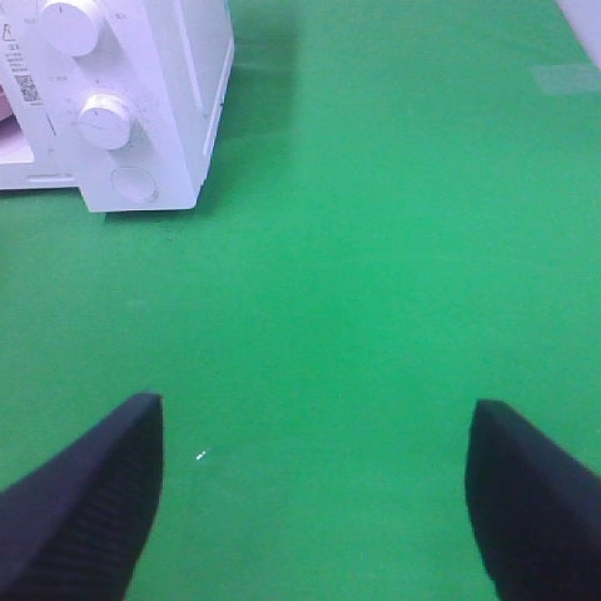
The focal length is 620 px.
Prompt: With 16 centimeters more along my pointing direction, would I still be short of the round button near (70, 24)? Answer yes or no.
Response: Yes.

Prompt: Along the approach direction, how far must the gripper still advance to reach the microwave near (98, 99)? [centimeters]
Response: 35.9 centimeters along the approach axis.

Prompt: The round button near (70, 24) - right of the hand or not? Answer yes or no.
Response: No.

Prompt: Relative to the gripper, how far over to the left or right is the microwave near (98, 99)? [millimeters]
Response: Estimate: 148 millimeters to the left.

